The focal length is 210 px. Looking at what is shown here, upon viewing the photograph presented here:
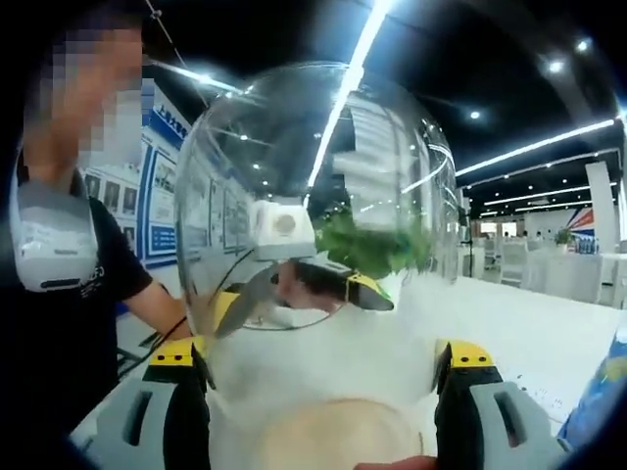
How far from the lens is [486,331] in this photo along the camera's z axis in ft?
1.101

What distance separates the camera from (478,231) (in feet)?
13.514

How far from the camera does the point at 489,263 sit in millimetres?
3577

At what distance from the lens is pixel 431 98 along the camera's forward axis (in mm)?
1994

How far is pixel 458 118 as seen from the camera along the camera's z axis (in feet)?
7.151

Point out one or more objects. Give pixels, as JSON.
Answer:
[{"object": "tabletop", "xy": [530, 323]}, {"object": "dark shirt", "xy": [64, 338]}]

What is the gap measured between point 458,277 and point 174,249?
8.873 ft

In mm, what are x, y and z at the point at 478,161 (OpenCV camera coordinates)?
(3064, -1572, 2974)

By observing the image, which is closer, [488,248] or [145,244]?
[145,244]

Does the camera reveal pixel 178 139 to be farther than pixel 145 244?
Yes

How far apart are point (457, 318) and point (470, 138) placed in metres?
3.528

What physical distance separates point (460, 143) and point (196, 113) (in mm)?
4210

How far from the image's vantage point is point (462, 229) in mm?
3284

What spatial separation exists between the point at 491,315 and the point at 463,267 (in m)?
3.542

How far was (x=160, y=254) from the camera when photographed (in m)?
1.709

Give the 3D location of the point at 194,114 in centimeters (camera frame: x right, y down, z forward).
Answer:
(-177.0, -177.8, 208.5)

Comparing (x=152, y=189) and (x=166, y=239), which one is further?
(x=166, y=239)

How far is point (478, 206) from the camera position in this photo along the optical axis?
4.198 metres
